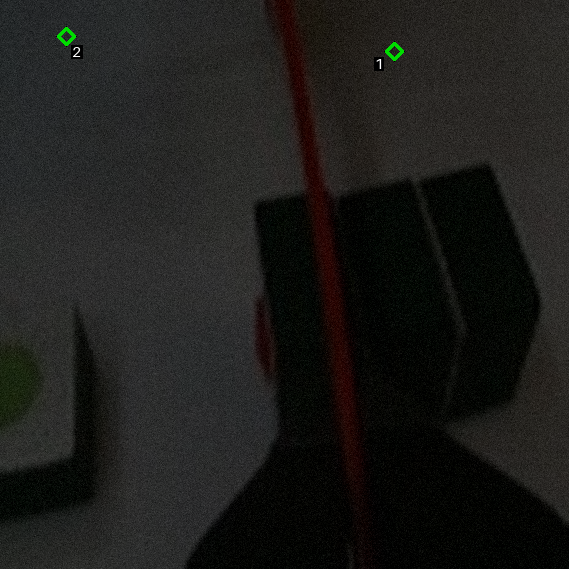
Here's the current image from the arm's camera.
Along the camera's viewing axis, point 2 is 26.3 centimetres out.
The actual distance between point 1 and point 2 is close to 11.1 centimetres.
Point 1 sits 25.2 centimetres from the camera.
